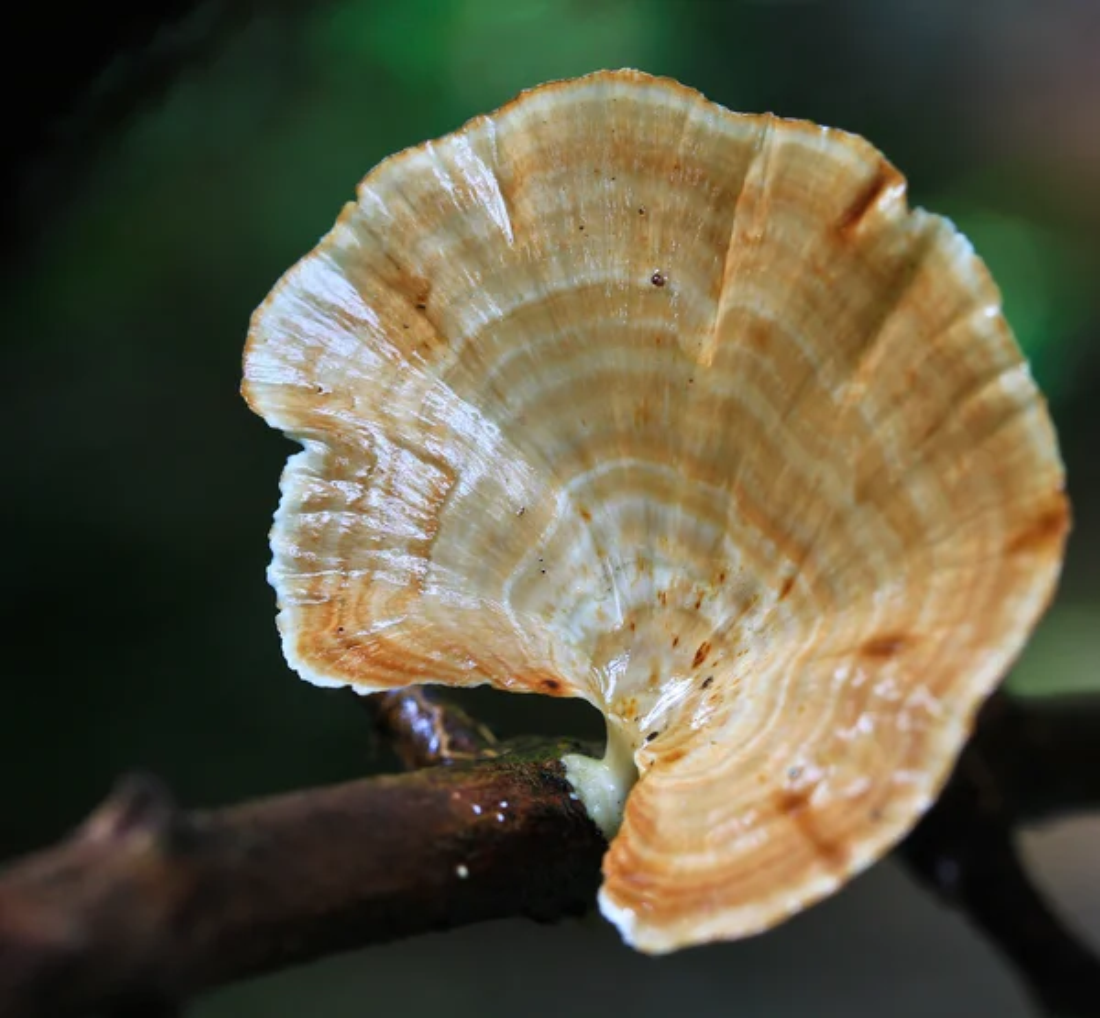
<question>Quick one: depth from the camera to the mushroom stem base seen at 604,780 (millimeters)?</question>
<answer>about 74 millimeters</answer>
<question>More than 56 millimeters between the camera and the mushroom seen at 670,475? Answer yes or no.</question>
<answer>yes</answer>
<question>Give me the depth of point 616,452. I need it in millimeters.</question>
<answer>about 74 millimeters</answer>
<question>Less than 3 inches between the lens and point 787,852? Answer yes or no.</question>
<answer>yes</answer>
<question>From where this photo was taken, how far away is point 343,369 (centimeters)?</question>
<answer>about 7.9 centimeters</answer>
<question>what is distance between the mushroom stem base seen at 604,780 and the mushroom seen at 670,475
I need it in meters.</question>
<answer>about 0.018 meters</answer>
